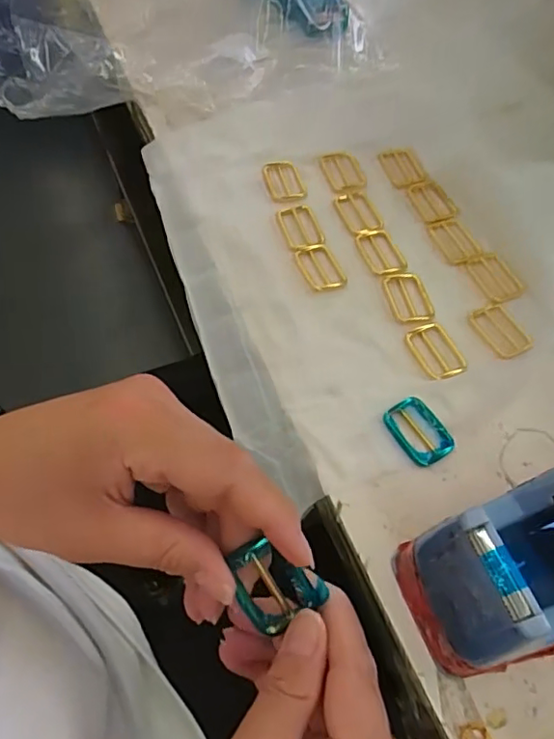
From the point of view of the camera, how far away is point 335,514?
34.9 cm

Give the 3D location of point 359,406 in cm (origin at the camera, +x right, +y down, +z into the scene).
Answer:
(5.5, 2.5, 37.9)

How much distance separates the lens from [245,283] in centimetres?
42.9

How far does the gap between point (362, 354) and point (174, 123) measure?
0.29 m

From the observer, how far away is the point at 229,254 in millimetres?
441

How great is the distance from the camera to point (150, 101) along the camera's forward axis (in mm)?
523

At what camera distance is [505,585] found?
0.24 metres

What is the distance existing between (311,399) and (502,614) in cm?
17.8

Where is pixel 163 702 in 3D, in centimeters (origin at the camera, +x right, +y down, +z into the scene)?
(-7.2, 21.0, 35.5)

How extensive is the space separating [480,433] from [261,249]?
0.21 m

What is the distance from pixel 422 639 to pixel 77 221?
2.19 meters

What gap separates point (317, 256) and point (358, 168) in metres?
0.11

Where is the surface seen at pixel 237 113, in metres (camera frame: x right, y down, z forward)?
(-0.036, -0.232, 0.515)

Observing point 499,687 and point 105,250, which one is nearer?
point 499,687

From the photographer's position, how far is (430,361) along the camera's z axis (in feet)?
1.32

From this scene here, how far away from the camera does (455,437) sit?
0.37 meters

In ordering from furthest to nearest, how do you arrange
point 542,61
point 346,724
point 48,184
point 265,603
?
1. point 48,184
2. point 542,61
3. point 265,603
4. point 346,724

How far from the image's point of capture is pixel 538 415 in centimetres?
38.2

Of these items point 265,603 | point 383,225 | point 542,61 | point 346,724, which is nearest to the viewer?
point 346,724

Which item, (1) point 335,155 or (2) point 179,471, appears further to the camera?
(1) point 335,155

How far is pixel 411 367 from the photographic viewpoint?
15.70 inches

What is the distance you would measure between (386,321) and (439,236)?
98mm

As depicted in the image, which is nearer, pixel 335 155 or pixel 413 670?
pixel 413 670
